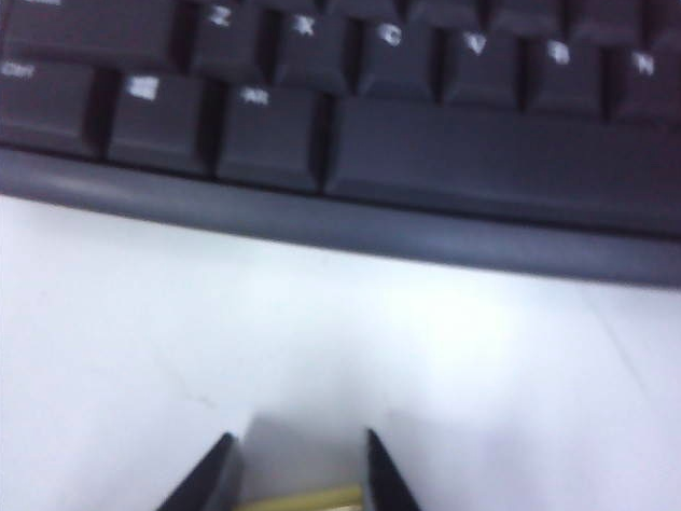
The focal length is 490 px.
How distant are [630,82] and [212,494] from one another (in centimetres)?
10.5

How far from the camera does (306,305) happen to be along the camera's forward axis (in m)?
0.105

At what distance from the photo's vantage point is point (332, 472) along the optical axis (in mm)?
98

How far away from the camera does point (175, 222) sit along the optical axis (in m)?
0.096

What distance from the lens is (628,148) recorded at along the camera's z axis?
9.4 cm

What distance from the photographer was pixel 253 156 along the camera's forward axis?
0.305 feet

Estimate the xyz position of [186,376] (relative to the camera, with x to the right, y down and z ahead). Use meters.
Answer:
(-0.031, 0.025, 0.101)

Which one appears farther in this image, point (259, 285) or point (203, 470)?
point (259, 285)

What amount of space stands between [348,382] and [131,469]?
0.045 m

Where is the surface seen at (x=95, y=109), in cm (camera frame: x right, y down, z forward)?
(-4.6, -2.7, 9.3)

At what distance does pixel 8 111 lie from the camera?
0.092 metres

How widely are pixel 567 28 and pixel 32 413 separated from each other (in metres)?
0.128

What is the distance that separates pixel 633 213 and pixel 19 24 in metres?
0.121

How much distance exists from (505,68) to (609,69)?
20mm

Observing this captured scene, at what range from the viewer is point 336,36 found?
3.64 inches

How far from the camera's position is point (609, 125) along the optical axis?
94 mm

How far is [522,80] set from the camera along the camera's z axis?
0.094 m

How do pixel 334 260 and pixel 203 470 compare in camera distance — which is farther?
pixel 334 260

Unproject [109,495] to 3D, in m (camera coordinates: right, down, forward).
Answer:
(-0.045, 0.046, 0.096)
